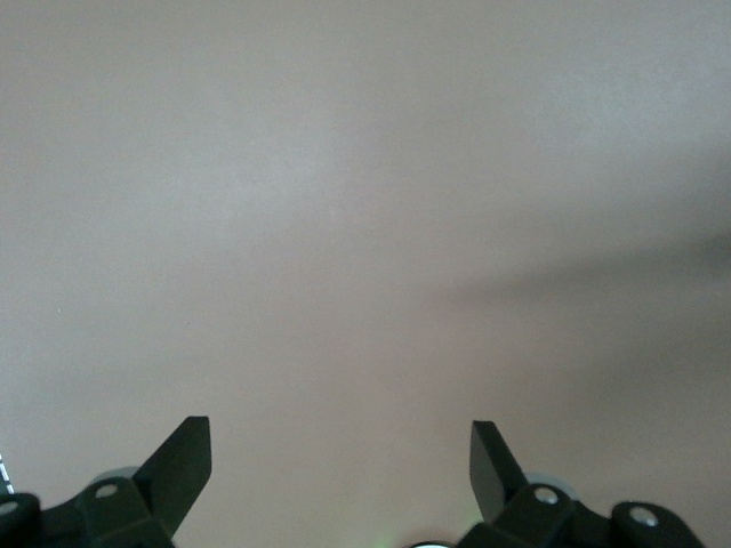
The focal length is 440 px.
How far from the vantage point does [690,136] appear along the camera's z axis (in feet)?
1.779

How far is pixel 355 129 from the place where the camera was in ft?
1.874

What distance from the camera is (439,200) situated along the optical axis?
1.902 ft

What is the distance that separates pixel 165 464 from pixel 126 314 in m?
0.603

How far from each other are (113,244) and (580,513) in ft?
2.208

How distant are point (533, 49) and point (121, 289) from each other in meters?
0.641

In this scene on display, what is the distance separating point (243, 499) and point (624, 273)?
646 millimetres

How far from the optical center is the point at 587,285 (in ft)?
1.921

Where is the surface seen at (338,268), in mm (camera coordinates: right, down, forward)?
(-42, -14, 607)

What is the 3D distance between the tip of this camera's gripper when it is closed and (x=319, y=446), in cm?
53.3

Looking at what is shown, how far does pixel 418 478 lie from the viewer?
0.657 meters

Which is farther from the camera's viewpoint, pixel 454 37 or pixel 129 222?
pixel 129 222

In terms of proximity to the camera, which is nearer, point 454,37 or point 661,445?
point 454,37

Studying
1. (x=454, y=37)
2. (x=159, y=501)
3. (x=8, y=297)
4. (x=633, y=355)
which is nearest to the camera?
(x=159, y=501)

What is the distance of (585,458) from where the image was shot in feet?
2.068

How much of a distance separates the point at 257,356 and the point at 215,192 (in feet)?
0.783

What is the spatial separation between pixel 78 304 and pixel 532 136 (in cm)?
67.7

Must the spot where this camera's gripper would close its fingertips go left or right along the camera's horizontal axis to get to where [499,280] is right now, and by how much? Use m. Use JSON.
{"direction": "right", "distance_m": 0.185}

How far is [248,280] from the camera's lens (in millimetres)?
620

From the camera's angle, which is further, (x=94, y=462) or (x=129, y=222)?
(x=94, y=462)

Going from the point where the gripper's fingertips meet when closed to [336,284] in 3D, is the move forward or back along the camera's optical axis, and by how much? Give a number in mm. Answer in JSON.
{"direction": "forward", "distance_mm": 447}

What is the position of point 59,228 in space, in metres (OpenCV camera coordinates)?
(-0.441, -0.071, 0.626)

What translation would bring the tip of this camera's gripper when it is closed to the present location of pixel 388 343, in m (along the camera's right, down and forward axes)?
(0.038, 0.028, 0.457)

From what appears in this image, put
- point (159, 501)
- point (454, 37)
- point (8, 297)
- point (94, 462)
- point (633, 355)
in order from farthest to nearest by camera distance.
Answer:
1. point (94, 462)
2. point (8, 297)
3. point (633, 355)
4. point (454, 37)
5. point (159, 501)

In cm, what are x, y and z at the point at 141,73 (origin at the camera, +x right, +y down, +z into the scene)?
(-30.0, -27.1, 57.8)

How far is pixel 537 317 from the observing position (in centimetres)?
59.9

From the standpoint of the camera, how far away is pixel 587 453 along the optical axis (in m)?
0.629
